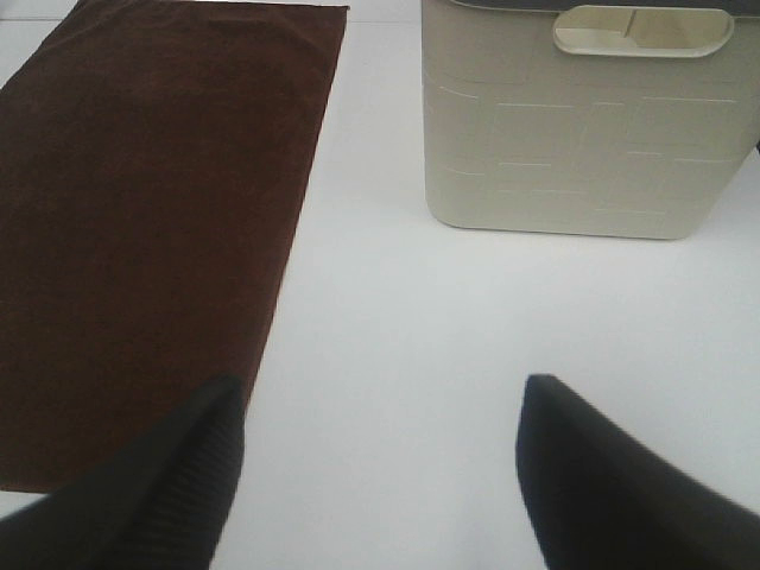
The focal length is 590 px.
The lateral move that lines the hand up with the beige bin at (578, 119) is 0.128 metres to the right.
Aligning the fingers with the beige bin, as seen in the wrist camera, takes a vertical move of 0.025 metres up.
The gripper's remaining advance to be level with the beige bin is 0.272 metres.
